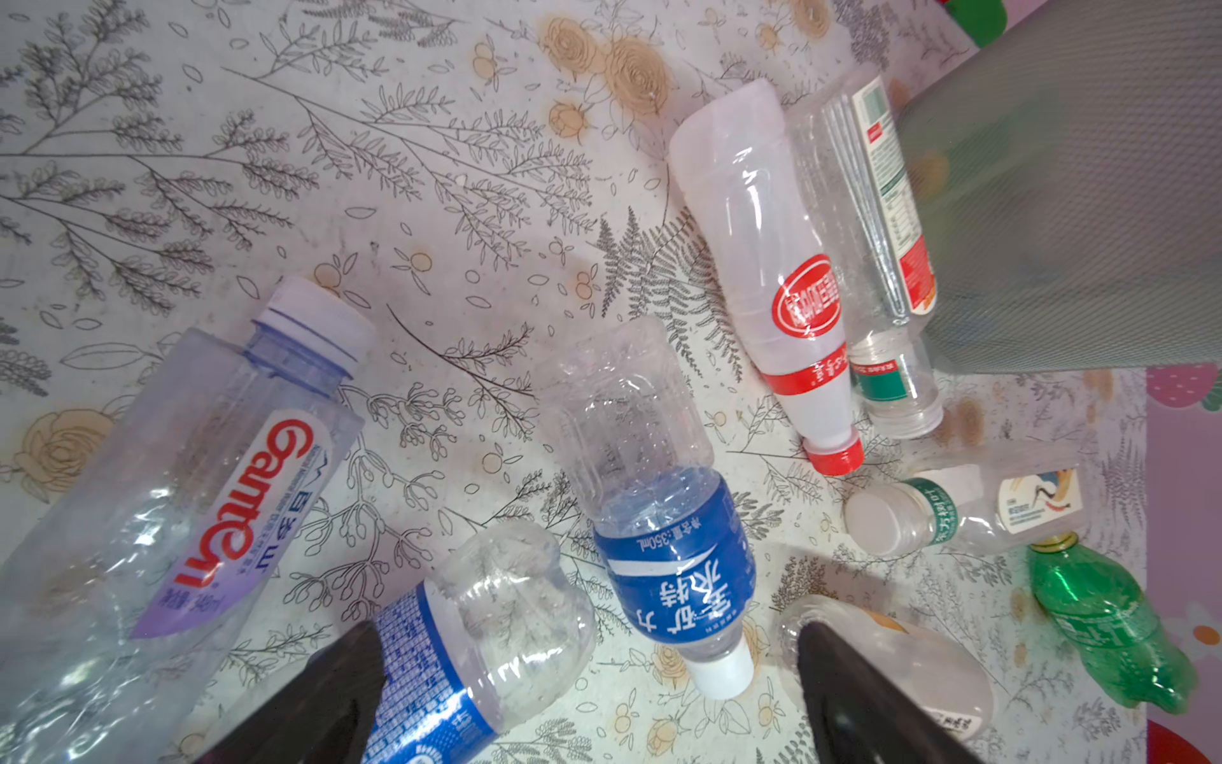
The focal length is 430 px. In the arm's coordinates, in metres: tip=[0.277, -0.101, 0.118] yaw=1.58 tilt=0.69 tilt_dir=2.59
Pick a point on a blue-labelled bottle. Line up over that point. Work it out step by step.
Blue-labelled bottle: at (621, 420)
Going straight down, the gripper lands at: (493, 550)
Offset right in the picture: about 0.068 m
Offset up in the picture: about 0.055 m
Picture right, in the arm's axes = (cos(yaw), sin(yaw)) = (cos(1.58), sin(1.58)) = (-0.009, 1.000)
Picture up, in the arm's axes = (-sin(yaw), cos(yaw)) = (-1.000, -0.009)
Move = offset right * picture right + offset up * picture up = 0.068 * (-0.009, 1.000) + 0.055 * (-1.000, -0.009) = (-0.056, 0.068) m
New position = tip + move = (0.277, -0.101) + (-0.056, 0.068) = (0.221, -0.033) m
Distance to move = sqrt((-0.056)^2 + 0.068^2) = 0.088 m
Lined up to begin with (within 0.02 m)? 0.088 >= 0.02, so no
